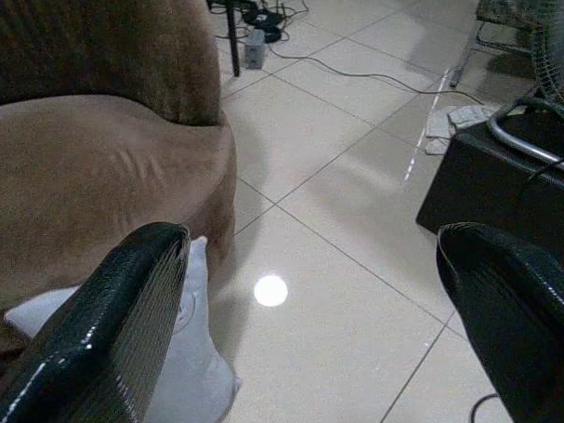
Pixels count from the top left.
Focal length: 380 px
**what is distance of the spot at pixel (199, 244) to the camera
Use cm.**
It's 60.3 centimetres away.

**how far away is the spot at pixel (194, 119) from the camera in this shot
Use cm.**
76.8 centimetres, roughly.

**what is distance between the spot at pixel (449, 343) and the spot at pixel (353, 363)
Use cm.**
They're about 22.3 centimetres apart.

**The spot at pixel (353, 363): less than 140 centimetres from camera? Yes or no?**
Yes.

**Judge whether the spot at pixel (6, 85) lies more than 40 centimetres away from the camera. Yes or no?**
Yes.

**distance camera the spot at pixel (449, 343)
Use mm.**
Close to 847 millimetres.

